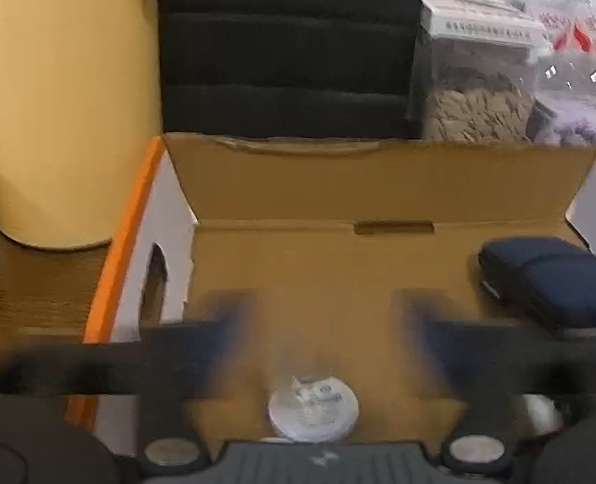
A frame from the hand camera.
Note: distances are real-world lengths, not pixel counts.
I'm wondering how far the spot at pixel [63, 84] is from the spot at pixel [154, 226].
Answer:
Approximately 103 millimetres.
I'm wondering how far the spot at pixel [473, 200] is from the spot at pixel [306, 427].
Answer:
Approximately 220 millimetres.
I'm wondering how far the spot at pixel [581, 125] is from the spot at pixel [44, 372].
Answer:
Approximately 417 millimetres.
